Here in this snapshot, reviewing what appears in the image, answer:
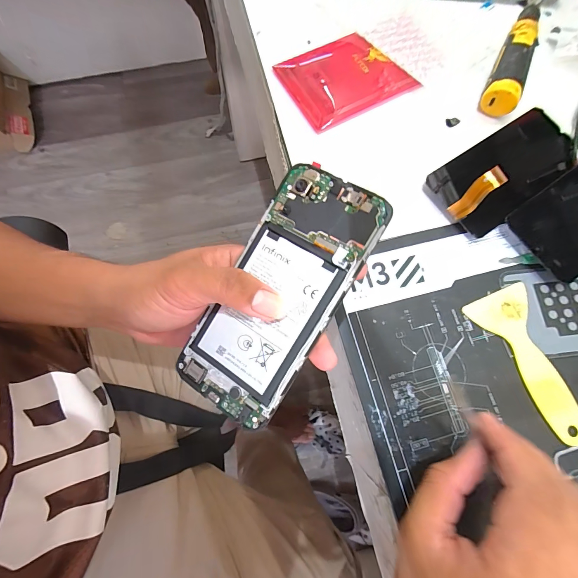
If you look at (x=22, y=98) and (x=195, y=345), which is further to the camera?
(x=22, y=98)

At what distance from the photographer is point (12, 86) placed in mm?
1054

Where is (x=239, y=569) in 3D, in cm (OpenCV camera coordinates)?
(-6.0, 34.1, 37.8)

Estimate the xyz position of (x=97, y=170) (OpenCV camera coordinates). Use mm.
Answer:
(-672, -414, 1133)

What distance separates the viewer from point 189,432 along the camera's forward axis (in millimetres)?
498

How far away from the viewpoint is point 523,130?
48.2 centimetres

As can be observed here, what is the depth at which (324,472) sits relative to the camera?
3.063 ft

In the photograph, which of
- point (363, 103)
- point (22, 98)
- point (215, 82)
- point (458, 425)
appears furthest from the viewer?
point (22, 98)

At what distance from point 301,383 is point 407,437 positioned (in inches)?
30.51

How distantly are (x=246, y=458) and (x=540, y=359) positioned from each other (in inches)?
22.52

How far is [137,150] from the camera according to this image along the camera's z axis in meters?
1.174

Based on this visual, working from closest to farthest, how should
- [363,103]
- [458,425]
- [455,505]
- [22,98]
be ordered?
[455,505] < [458,425] < [363,103] < [22,98]

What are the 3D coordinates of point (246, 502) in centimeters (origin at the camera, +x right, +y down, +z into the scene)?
(-5.9, 30.1, 44.0)

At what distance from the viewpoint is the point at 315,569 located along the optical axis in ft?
1.309

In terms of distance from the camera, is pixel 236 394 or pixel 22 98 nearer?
pixel 236 394

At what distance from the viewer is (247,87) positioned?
917 millimetres

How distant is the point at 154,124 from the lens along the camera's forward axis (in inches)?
48.57

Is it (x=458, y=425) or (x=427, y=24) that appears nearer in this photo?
(x=458, y=425)

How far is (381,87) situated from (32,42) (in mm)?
1227

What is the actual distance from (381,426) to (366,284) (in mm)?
110

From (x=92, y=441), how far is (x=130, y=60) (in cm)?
140.7

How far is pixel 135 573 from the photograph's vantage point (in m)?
0.344

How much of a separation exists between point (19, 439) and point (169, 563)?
0.232 metres
